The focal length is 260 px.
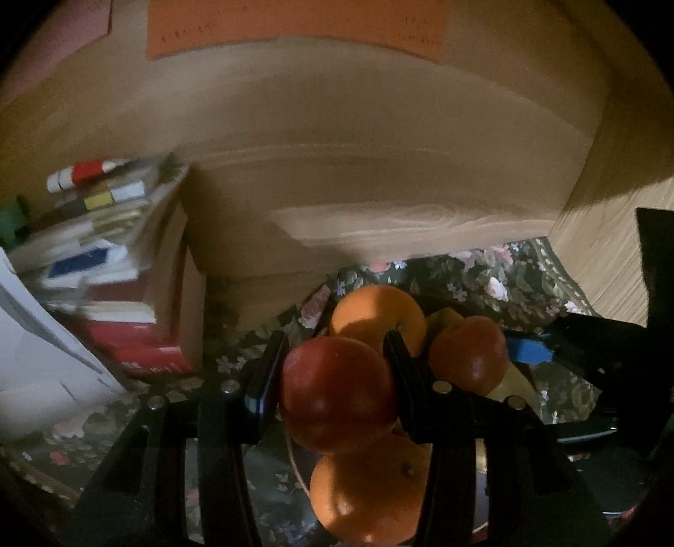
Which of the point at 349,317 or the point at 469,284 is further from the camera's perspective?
the point at 469,284

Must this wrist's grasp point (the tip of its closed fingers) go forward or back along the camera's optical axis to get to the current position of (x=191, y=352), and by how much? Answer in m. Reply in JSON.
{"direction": "forward", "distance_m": 0.025}

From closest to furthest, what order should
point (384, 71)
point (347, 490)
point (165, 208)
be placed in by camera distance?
point (347, 490) < point (165, 208) < point (384, 71)

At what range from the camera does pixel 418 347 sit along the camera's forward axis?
0.500 ft

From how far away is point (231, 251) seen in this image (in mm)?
219

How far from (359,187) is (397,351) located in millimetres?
149

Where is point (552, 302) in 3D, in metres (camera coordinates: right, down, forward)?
(0.283, 0.040, 0.251)

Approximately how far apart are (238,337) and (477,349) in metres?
0.17

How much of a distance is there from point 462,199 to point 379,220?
0.317ft

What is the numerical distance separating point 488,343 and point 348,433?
8.6 cm

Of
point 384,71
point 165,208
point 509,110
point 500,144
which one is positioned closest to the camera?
point 165,208

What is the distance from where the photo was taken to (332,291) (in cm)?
21.9

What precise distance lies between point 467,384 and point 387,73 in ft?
0.65

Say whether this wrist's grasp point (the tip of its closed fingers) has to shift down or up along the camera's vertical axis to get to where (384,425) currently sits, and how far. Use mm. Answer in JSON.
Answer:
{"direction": "down", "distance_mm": 17}

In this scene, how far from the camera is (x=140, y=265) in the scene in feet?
0.28

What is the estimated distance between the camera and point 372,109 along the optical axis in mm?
159

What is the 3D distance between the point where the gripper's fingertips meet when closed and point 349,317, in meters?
0.02

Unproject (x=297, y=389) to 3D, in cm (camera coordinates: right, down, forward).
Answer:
(-1.3, 3.8, 7.8)

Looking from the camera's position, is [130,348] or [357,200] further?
[357,200]

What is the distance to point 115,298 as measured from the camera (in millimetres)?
96

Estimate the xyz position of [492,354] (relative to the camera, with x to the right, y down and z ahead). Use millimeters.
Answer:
(79, 42, 109)

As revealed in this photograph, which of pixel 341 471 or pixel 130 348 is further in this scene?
pixel 130 348

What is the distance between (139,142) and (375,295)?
19.5cm

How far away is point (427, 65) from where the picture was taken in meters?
0.14

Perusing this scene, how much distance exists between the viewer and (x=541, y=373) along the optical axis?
177 millimetres

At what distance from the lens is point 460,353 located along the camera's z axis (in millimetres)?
114

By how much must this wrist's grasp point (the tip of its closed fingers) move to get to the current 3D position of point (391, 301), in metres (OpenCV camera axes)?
(0.033, -0.017, 0.025)
